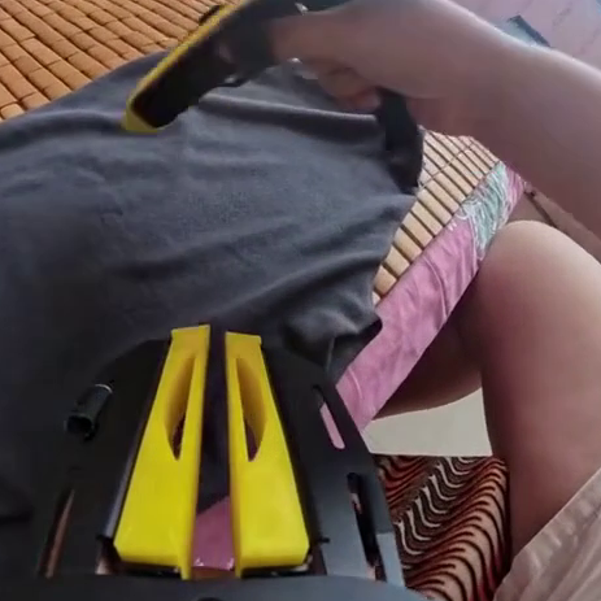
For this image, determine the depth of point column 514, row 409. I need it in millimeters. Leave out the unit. 332
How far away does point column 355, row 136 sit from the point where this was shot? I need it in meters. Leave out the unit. 0.372
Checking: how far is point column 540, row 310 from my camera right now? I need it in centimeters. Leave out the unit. 35.5
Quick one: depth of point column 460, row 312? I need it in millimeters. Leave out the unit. 452
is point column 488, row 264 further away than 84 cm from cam No.
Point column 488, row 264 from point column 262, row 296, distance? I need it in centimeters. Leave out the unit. 31.9
